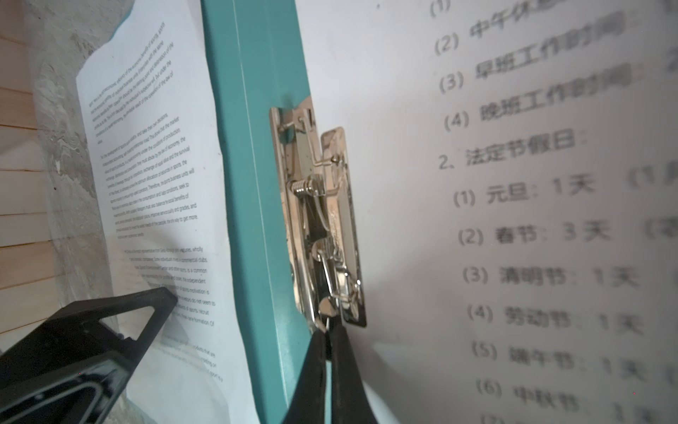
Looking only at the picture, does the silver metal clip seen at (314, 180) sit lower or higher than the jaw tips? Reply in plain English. The silver metal clip seen at (314, 180) is higher in the picture.
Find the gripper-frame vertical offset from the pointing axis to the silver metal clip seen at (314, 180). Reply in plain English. The gripper should go 55 mm up.
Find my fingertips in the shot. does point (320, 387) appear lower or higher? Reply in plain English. In the shot, point (320, 387) appears lower than the fingertips.
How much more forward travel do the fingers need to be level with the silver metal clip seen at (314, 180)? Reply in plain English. 25 mm forward.
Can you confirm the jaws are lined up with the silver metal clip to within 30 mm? No.
